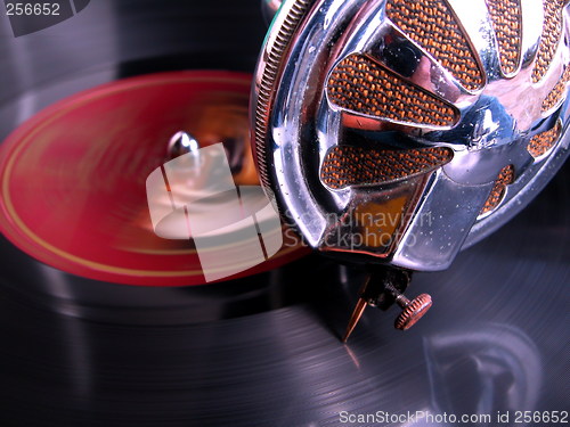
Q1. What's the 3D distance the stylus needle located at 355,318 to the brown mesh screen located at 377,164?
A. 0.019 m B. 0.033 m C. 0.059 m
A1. B

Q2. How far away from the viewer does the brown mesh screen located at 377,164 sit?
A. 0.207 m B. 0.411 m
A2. A

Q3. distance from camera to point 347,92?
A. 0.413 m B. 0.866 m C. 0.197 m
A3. C

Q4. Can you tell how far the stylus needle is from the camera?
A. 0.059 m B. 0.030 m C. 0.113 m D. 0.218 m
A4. D

